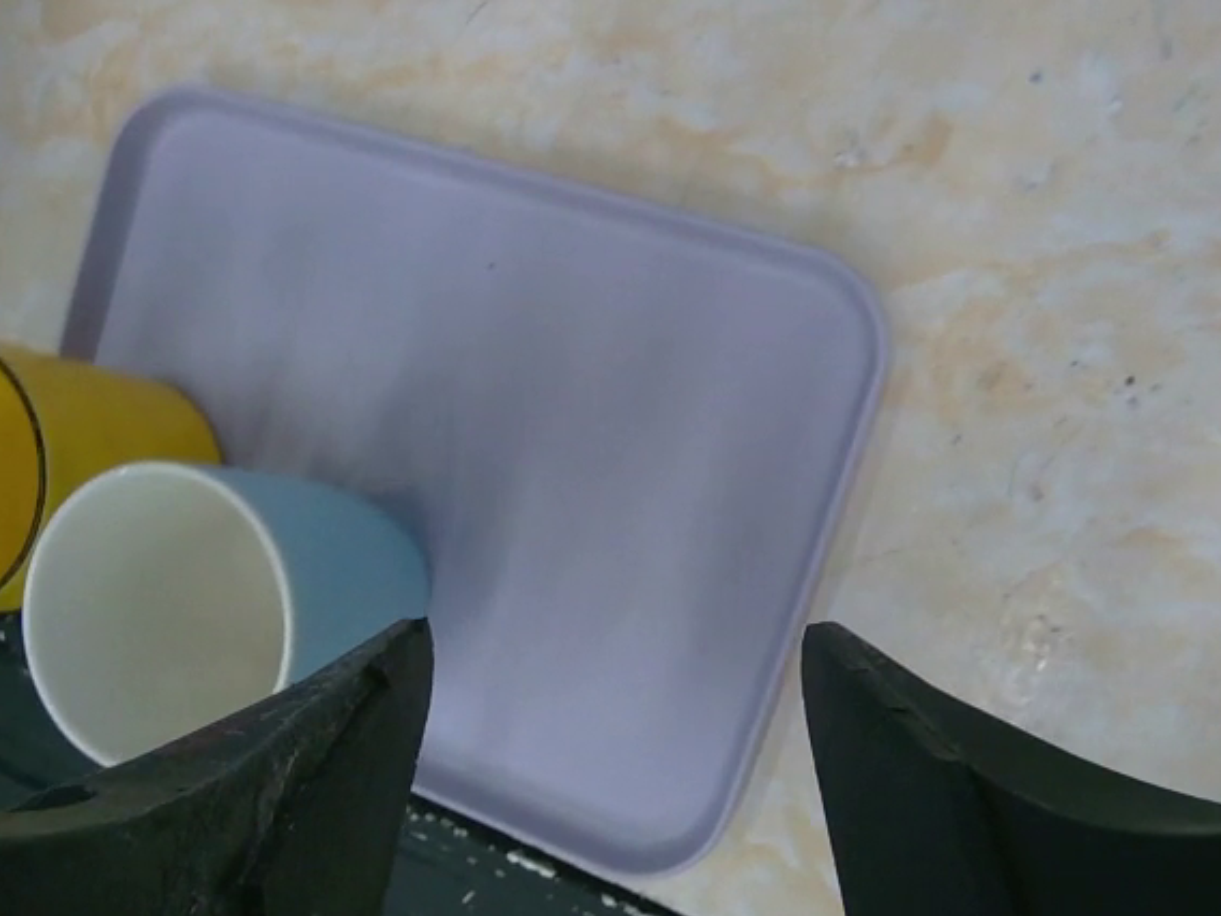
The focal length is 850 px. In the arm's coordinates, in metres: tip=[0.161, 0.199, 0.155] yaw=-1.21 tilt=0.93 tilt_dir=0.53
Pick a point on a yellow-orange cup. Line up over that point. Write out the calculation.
Yellow-orange cup: at (39, 420)
Spot straight below the gripper: (715, 596)
Gap right in the picture ≈ -0.190 m
Gap up in the picture ≈ 0.052 m
Picture right, in the arm's axes = (cos(yaw), sin(yaw)) = (cos(-1.21), sin(-1.21)) = (0.353, -0.936)
Picture up, in the arm's axes = (-sin(yaw), cos(yaw)) = (0.936, 0.353)
Move = gap right × picture right + gap up × picture up = -0.190 × (0.353, -0.936) + 0.052 × (0.936, 0.353) = (-0.018, 0.196) m
Target = tip + move = (0.161, 0.199) + (-0.018, 0.196) = (0.143, 0.395) m
Distance to move = √((-0.018)² + 0.196²) = 0.197 m
Lined up already (within 0.02 m)? 0.197 ≥ 0.02, so no
